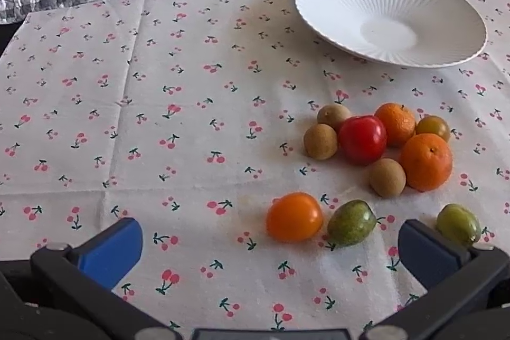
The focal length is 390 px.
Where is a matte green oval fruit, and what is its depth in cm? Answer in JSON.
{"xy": [351, 223], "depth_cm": 24.9}
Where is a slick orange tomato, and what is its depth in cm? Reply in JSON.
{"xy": [294, 217], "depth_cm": 25.2}
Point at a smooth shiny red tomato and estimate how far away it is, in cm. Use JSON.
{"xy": [362, 139], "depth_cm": 29.2}
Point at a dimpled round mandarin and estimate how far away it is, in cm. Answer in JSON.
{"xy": [426, 161], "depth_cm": 27.2}
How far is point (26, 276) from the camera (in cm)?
8.1
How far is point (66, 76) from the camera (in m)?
0.383
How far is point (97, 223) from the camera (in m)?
0.267
